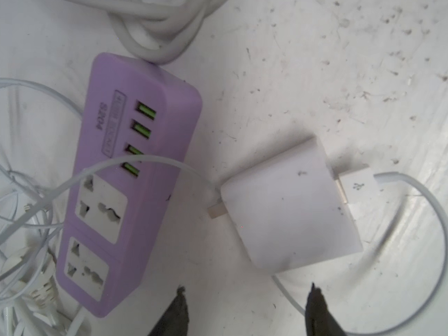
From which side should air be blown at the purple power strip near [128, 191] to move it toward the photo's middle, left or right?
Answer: left
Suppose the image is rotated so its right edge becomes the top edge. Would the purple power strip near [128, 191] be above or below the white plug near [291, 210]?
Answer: below
